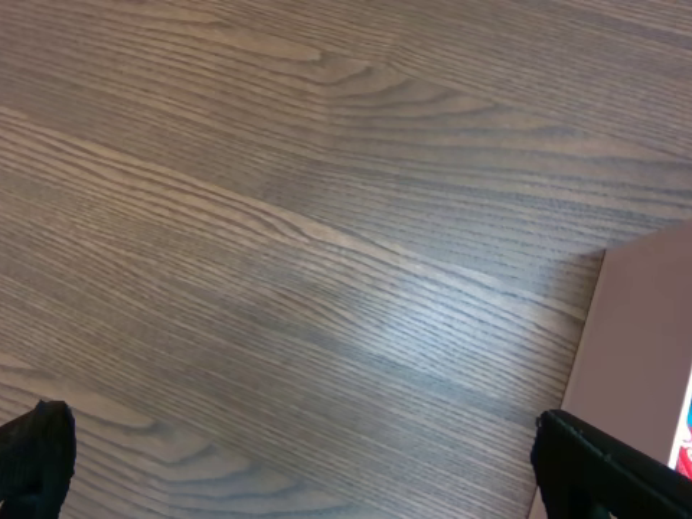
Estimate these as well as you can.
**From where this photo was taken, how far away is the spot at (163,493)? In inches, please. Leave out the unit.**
11.3

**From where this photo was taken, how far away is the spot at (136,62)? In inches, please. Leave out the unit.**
13.5

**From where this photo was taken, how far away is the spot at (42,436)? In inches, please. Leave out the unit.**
3.1

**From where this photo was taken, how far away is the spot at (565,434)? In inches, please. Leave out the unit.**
3.5

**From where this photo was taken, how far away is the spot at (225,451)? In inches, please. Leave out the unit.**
11.5

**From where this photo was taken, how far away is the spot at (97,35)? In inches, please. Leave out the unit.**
13.7

